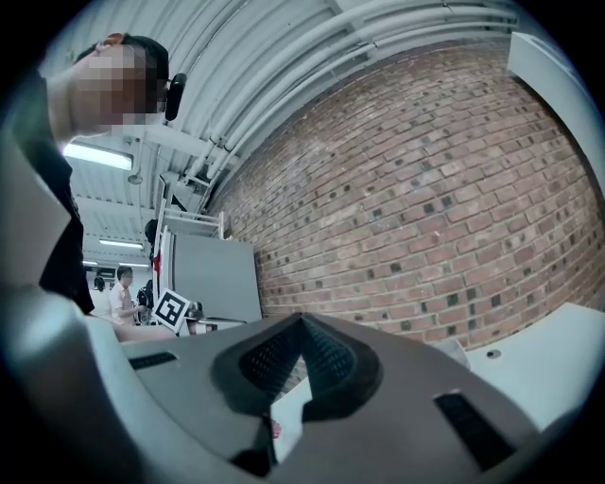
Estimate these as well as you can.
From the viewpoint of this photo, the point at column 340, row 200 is 0.67 m away.
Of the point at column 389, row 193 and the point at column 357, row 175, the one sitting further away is the point at column 357, row 175.
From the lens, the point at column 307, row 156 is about 0.83 m away.
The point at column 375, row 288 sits 0.53 m from the camera.
